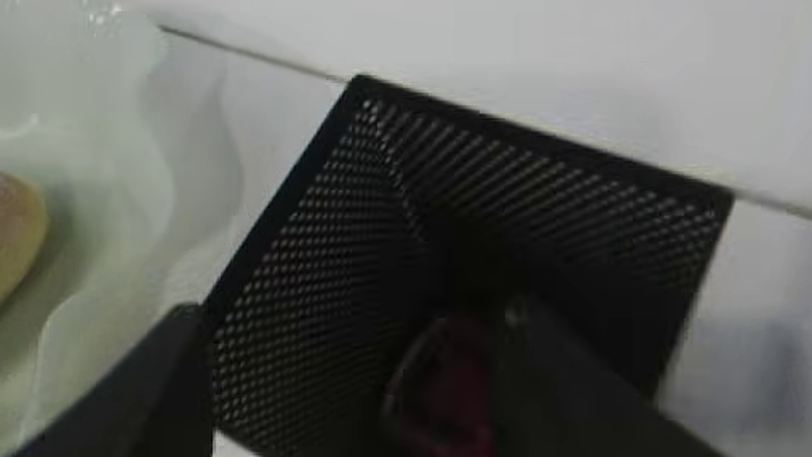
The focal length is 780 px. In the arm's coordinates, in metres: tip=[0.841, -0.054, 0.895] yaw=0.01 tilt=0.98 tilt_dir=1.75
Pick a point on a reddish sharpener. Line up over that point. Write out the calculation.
Reddish sharpener: pixel (448, 397)
Spot straight below the gripper: (435, 442)
Gap right in the picture ≈ 0.004 m
Gap up in the picture ≈ 0.011 m
Picture right, in the arm's axes = (cos(yaw), sin(yaw)) = (cos(0.01), sin(0.01)) = (1.000, 0.010)
Picture up, in the arm's axes = (-sin(yaw), cos(yaw)) = (-0.010, 1.000)
Move = gap right × picture right + gap up × picture up = 0.004 × (1.000, 0.010) + 0.011 × (-0.010, 1.000) = (0.004, 0.011) m
Goal = tip + move = (0.841, -0.054) + (0.004, 0.011) = (0.845, -0.043) m
Distance to move = √(0.004² + 0.011²) = 0.012 m
Lined up before the move (within 0.02 m)? 0.012 < 0.02, so yes
